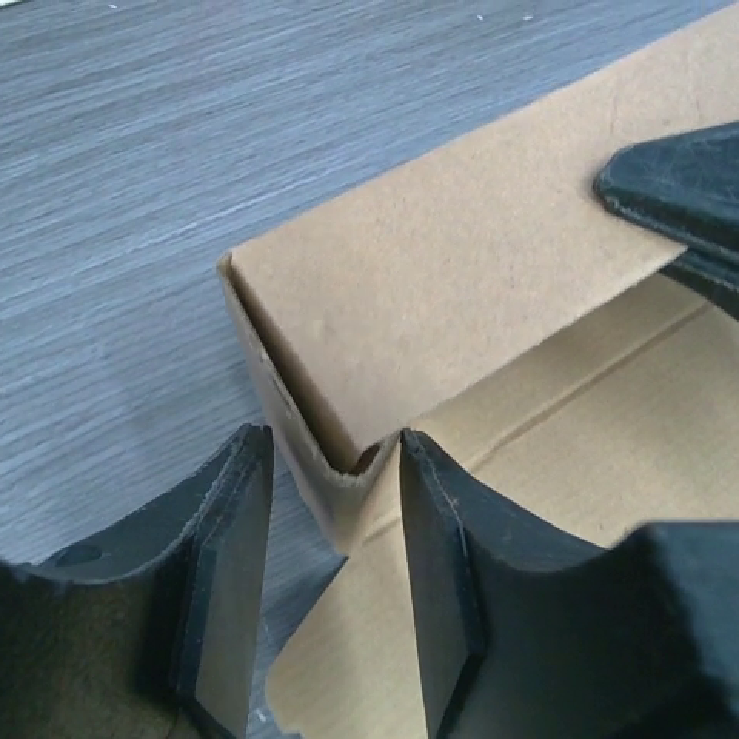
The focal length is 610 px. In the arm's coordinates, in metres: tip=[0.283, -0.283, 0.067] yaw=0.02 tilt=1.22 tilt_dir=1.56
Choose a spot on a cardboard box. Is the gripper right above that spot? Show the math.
Cardboard box: at (462, 299)
Spot straight below the gripper: (335, 446)
Gap right in the picture ~ 0.020 m
Gap up in the picture ~ 0.019 m
Picture right, in the arm's axes = (cos(yaw), sin(yaw)) = (cos(0.02), sin(0.02)) = (1.000, 0.020)
Picture up, in the arm's axes = (-sin(yaw), cos(yaw)) = (-0.020, 1.000)
Move = gap right * picture right + gap up * picture up = 0.020 * (1.000, 0.020) + 0.019 * (-0.020, 1.000) = (0.020, 0.019) m
Target = tip + move = (0.283, -0.283) + (0.020, 0.019) = (0.303, -0.264) m
Distance to move = sqrt(0.020**2 + 0.019**2) = 0.028 m
Lined up (within 0.02 m)? 0.028 >= 0.02, so no
